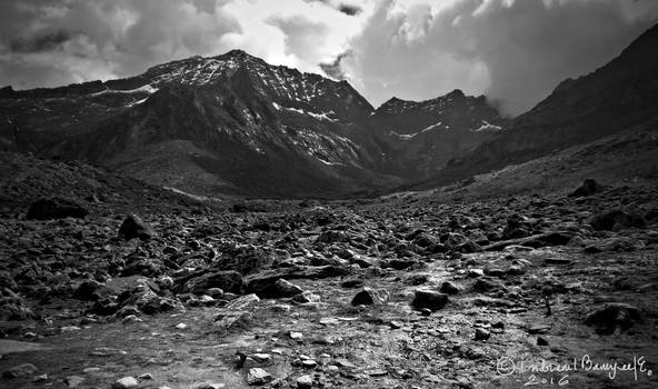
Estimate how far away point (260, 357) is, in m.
6.340
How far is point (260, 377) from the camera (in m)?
5.688
